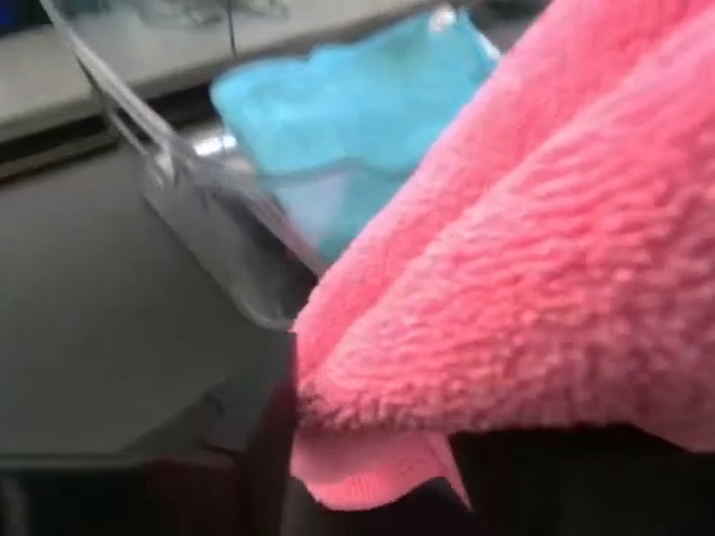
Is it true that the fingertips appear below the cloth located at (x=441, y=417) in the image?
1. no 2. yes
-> 1
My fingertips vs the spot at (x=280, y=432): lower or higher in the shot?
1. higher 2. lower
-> 1
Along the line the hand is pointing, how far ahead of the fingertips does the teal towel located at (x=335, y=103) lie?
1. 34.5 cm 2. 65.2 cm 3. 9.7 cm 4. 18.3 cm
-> 4
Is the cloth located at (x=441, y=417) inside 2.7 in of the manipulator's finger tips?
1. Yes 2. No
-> 1
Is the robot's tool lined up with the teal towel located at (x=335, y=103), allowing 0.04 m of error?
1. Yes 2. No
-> 2
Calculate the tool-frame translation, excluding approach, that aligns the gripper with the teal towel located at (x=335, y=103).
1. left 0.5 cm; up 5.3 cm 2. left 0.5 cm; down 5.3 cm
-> 1
